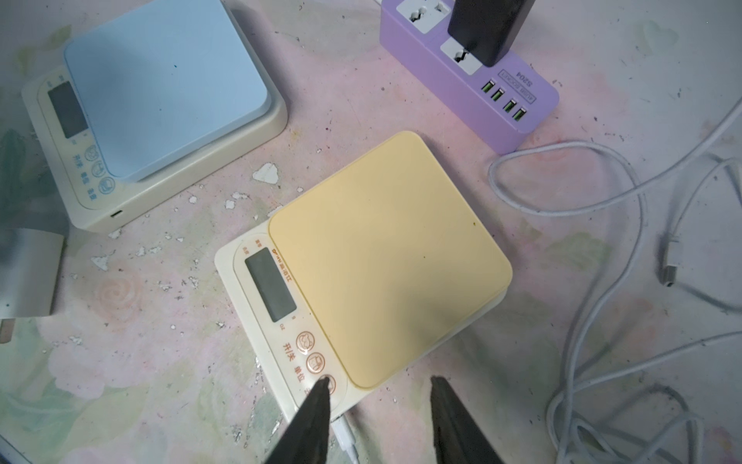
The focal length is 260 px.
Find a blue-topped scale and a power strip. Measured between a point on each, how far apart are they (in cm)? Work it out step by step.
Blue-topped scale: at (168, 82), depth ≈ 19.7 cm
Power strip: at (501, 99), depth ≈ 19.9 cm
Gap in the image plane ≈ 25.3 cm
Depth gap = 19.9 − 19.7 = 0.2 cm
Distance = √(gap in the image plane² + depth gap²) = √(25.3² + 0.2²) = 25.3 cm
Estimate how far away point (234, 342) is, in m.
0.195
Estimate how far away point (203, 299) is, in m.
0.200
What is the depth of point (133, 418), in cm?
18.5
